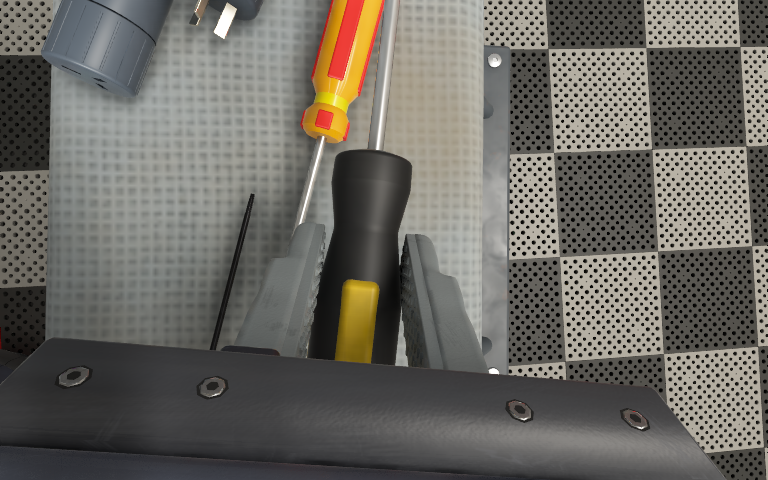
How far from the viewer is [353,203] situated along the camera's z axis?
0.145 metres

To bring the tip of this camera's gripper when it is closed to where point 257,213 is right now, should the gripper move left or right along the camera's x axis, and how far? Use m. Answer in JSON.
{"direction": "left", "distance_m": 0.063}

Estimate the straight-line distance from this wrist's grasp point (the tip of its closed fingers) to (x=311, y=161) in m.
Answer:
0.084

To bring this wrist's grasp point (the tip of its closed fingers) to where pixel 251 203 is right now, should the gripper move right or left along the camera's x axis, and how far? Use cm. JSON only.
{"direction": "left", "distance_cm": 6.3}

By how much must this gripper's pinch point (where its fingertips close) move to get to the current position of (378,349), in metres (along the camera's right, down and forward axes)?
(0.006, 0.032, -0.023)

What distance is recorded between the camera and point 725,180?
2.067 ft

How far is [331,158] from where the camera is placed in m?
0.242

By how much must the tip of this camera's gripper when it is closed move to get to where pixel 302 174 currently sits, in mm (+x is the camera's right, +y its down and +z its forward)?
(-38, -42, 77)

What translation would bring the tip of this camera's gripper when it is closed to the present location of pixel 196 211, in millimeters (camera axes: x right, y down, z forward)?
(-96, -20, 72)

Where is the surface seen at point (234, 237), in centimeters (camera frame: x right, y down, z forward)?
(-8.4, -0.1, 23.7)

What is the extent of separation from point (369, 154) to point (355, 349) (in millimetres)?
65

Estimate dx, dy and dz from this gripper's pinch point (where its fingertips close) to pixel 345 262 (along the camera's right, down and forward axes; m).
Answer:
(-0.005, 0.003, -0.021)

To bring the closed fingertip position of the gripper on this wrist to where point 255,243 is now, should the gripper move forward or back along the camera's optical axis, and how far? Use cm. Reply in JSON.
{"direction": "forward", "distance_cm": 7.4}

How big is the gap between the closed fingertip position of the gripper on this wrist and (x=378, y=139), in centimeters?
4.3

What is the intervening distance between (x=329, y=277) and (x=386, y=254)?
21 mm

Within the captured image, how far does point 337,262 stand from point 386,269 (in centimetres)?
1.7

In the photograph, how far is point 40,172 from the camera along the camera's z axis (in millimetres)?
548

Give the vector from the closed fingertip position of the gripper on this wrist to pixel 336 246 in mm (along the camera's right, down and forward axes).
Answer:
(-8, -2, -17)

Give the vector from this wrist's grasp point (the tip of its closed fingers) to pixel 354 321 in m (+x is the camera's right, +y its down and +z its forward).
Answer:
(-0.001, 0.022, -0.026)

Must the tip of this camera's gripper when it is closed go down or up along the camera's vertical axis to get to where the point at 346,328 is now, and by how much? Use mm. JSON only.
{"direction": "down", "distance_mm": 24}
